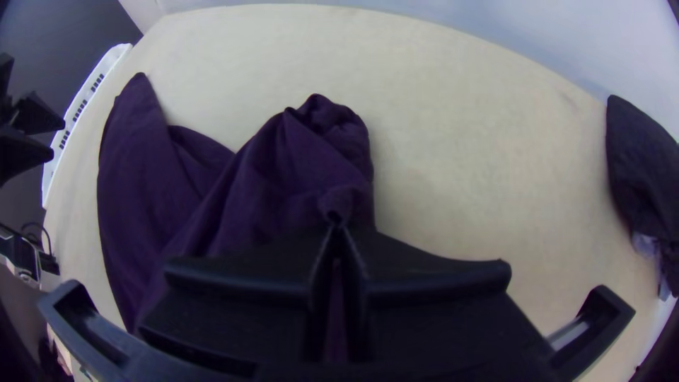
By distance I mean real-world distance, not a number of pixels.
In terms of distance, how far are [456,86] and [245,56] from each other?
247 millimetres

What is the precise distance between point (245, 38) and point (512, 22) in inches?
16.31

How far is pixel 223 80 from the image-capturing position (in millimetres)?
257

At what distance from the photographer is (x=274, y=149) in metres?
0.156

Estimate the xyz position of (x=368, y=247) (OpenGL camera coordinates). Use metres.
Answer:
(0.008, -0.023, -0.063)

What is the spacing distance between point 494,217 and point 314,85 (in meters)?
0.196

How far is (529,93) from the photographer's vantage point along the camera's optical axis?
19.1cm

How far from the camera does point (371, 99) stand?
21.0 centimetres

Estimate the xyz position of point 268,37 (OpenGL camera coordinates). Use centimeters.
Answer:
(-9.5, 16.5, -28.1)

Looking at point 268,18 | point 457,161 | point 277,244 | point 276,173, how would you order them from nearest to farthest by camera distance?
point 277,244 < point 276,173 < point 457,161 < point 268,18

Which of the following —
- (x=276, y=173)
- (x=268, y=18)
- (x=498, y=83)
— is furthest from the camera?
(x=268, y=18)

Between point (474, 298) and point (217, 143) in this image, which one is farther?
point (217, 143)

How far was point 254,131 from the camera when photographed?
0.701ft

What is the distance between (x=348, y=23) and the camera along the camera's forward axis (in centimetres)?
26.8

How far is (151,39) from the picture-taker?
40.3cm

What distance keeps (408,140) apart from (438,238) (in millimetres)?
79

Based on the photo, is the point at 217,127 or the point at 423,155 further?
the point at 217,127

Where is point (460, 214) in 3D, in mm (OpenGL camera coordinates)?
(87, -38, -157)

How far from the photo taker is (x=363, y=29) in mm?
259

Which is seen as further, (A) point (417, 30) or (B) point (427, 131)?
(A) point (417, 30)

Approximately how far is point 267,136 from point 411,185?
10.7cm

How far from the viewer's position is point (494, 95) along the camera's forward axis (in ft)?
0.640
